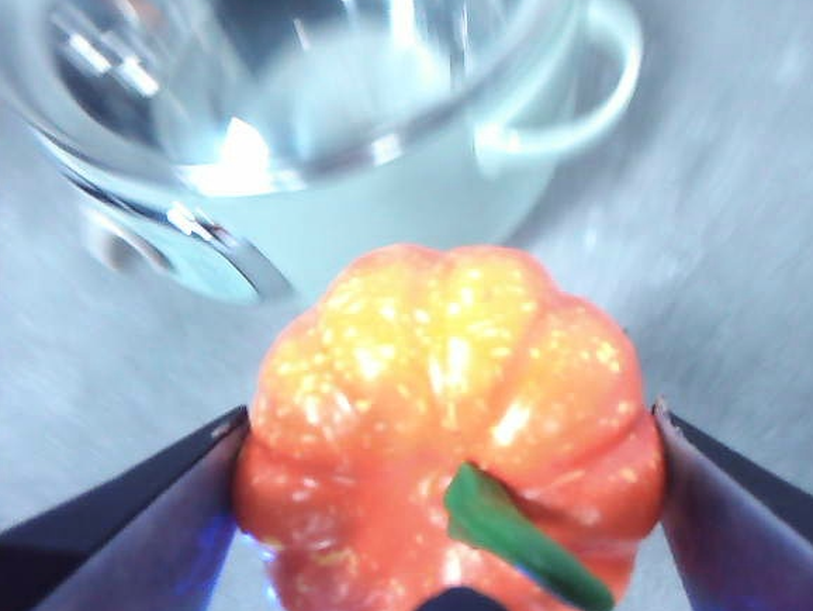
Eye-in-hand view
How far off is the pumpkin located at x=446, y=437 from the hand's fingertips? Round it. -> 3 centimetres
